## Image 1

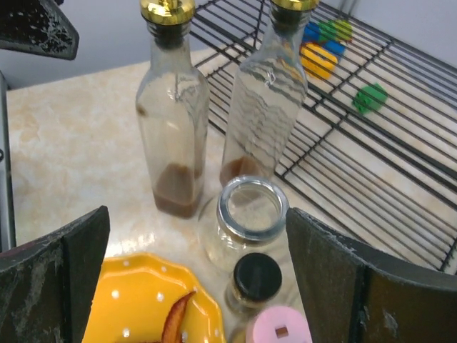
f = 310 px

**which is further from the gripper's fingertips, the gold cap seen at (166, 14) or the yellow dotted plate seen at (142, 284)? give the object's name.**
the yellow dotted plate

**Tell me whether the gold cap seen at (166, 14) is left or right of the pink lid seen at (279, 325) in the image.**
left

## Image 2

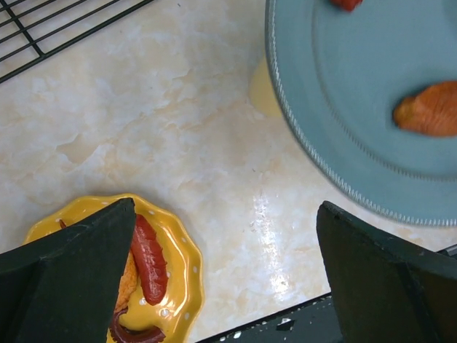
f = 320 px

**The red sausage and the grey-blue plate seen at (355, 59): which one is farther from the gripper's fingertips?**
the red sausage

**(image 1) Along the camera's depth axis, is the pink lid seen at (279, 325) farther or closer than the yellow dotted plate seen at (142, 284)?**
closer

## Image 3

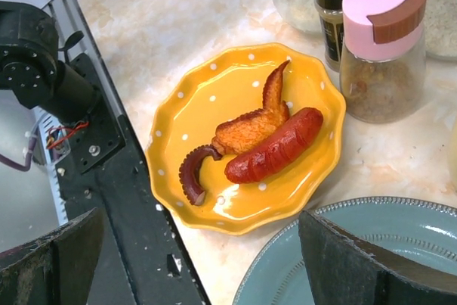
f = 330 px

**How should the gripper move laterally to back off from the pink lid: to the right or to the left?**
left

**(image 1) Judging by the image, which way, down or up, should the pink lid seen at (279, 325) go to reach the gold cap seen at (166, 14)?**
up

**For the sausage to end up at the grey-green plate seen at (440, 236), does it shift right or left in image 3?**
right

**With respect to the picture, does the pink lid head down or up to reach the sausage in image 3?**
down

